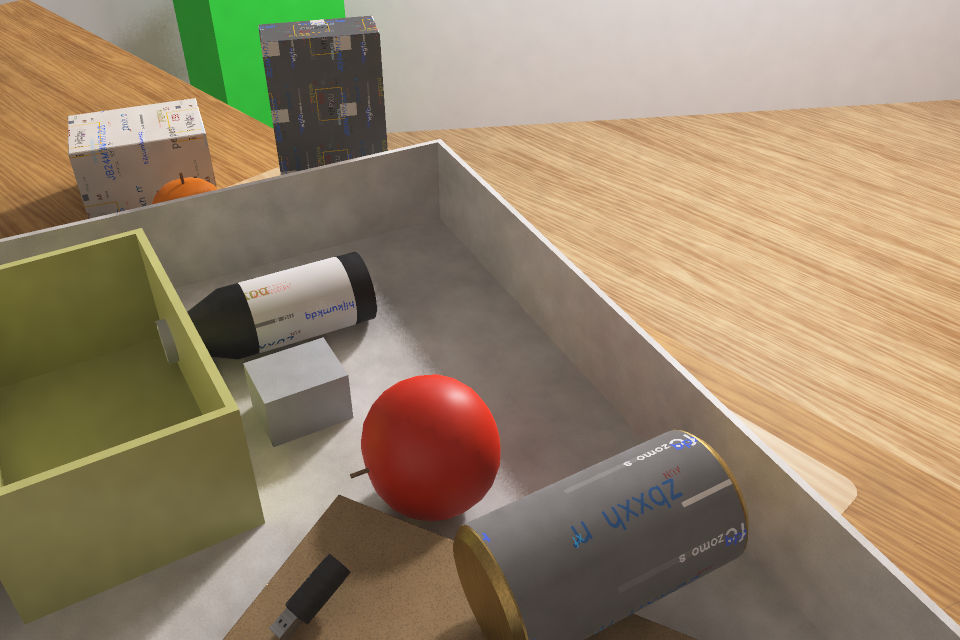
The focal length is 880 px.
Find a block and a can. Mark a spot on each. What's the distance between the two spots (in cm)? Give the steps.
Block: at (299, 391), depth ≈ 52.8 cm
Can: at (602, 541), depth ≈ 36.7 cm
Offset across the image ≈ 16.8 cm
Depth offset = 52.8 − 36.7 = 16.1 cm
Total distance = √(offset across the image² + depth offset²) = √(16.8² + 16.1²) = 23.3 cm
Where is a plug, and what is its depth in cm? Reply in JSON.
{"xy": [310, 596], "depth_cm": 40.1}
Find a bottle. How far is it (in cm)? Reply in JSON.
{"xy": [280, 308], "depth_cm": 58.7}
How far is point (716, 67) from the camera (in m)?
3.007
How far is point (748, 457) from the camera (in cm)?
45.5
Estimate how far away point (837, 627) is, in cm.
42.9
